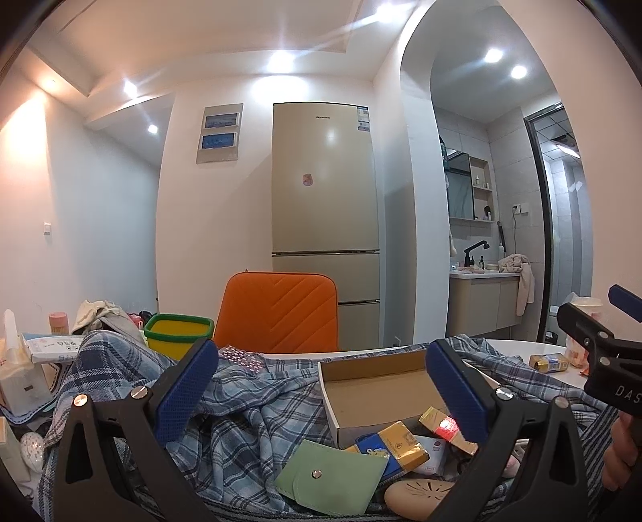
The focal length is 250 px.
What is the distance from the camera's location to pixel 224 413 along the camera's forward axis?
9.44 inches

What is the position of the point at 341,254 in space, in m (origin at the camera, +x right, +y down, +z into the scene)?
(0.102, -0.064, 1.173)

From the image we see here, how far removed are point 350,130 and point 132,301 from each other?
10.384 feet

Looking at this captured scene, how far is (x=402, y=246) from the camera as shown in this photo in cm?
148.4

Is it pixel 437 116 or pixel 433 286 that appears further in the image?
pixel 437 116

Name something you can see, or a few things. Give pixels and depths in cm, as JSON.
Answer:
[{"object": "fridge", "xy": [325, 225], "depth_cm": 115.6}, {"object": "green snap pouch", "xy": [329, 478], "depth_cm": 16.1}, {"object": "orange chair", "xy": [277, 313], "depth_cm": 63.6}, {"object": "open cardboard box", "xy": [377, 394], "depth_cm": 35.1}, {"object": "blue plaid shirt", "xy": [257, 406], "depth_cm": 29.8}]

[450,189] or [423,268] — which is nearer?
[423,268]

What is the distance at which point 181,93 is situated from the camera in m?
1.46

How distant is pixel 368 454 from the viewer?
7.21 inches

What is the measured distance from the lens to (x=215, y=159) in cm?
154.8

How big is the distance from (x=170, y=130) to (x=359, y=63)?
62.70 inches

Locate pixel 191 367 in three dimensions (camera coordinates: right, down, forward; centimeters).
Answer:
(-5.0, 3.9, 8.1)

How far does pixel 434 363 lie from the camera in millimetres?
96

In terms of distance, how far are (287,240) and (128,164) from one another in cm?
287.4

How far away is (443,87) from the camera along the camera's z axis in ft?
4.71

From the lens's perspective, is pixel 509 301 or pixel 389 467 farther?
pixel 509 301

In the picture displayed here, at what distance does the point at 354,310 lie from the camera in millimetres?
1193

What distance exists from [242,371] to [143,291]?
3303 millimetres
